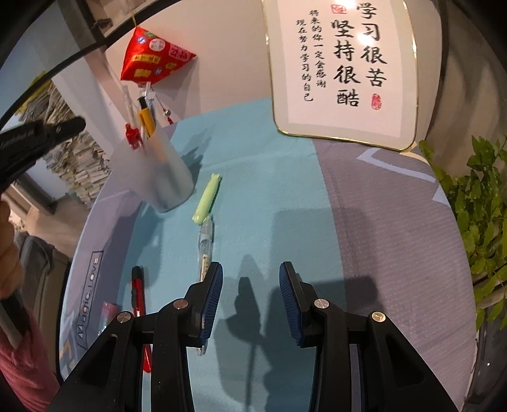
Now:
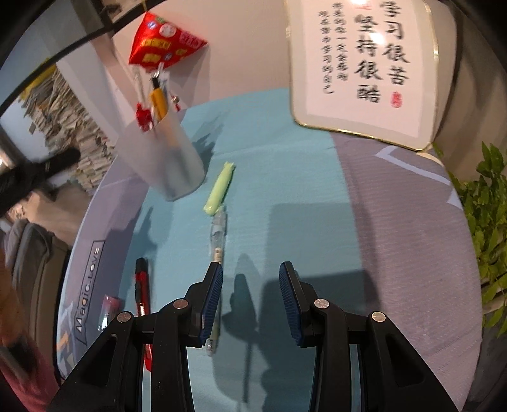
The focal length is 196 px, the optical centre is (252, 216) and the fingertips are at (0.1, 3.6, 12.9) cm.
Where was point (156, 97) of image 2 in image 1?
[143, 117]
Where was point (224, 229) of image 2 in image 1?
[211, 237]
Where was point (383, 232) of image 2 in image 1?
[365, 233]
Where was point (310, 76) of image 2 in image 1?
[290, 85]
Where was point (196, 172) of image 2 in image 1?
[186, 184]
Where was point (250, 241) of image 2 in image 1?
[236, 248]
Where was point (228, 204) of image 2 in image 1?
[215, 214]
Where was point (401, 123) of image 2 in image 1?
[382, 125]
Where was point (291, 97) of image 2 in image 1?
[273, 107]
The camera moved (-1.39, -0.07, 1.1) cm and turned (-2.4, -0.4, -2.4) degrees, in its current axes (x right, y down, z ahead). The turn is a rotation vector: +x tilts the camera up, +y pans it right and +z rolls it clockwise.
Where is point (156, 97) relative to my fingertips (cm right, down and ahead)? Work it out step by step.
In image 1: (143, 117)
Lens distortion: too large to triangulate
Depth ≈ 13.9 cm
Right of the camera ≈ -8.8 cm
Down from the camera ≈ -10.9 cm
Offset = (right, down, depth) - fingertips = (-8.8, -10.9, 13.9) - (0.1, 3.6, 12.9) = (-8.9, -14.5, 1.0) cm
Between the fingers? no
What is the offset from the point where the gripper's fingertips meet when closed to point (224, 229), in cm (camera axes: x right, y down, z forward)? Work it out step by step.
In image 1: (211, 237)
Lens distortion: small
Corrected for the turn = (211, 237) rotated by (2.4, 0.4, 2.4) degrees = (212, 227)
Parallax in x = 212 - 224 = -12 px
Pixels from centre = 212 - 252 = -40 px
Depth = (focal length × move right - pixels from centre × move ahead) / parallax = (196 × (-1.39) - (-40) × 1.1) / (-12) = (-272.44 - (-44)) / (-12) = -228.44 / (-12) = 19.0 cm
Right of the camera = (x - centre x) × depth / focal length = (224 - 252) × 19.0 / 196 = -2.7 cm
Down from the camera = (y - centre y) × depth / focal length = (229 - 216) × 19.0 / 196 = 1.3 cm
Offset = (right, down, depth) - fingertips = (-2.7, 1.3, 19.0) - (0.1, 3.6, 12.9) = (-2.8, -2.3, 6.1) cm
Between the fingers? no
